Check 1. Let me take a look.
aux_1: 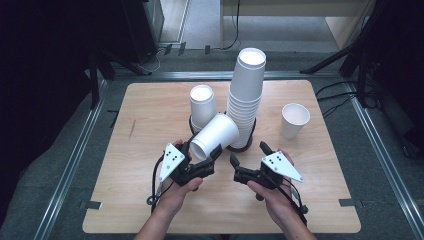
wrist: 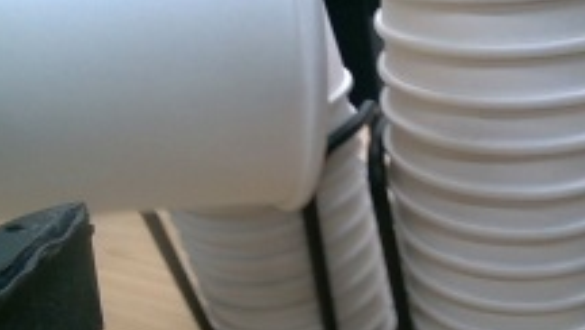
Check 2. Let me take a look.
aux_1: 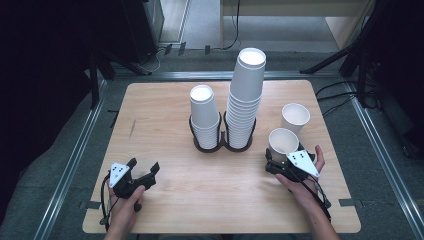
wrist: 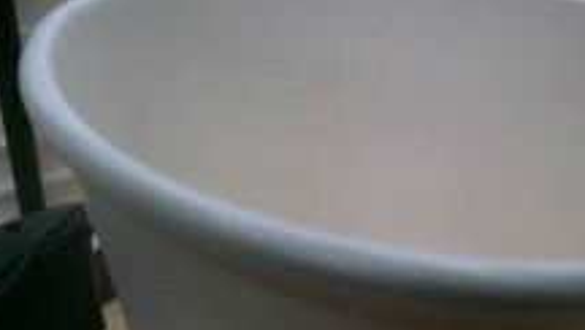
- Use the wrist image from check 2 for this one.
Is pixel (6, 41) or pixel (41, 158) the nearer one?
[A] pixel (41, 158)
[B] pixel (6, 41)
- [B] pixel (6, 41)
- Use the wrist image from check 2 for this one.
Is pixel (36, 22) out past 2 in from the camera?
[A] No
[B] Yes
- [B] Yes
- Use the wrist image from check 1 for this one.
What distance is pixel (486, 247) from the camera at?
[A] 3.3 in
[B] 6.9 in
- [B] 6.9 in
